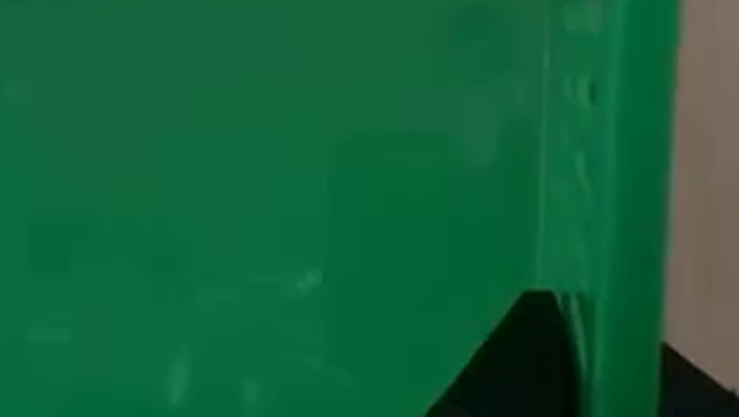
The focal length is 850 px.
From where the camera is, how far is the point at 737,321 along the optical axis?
0.322 m

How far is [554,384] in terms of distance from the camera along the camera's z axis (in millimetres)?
78

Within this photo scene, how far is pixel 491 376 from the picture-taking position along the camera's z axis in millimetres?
79

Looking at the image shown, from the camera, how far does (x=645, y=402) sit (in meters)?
0.071

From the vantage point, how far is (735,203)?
32.3cm

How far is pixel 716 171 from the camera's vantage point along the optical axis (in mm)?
326
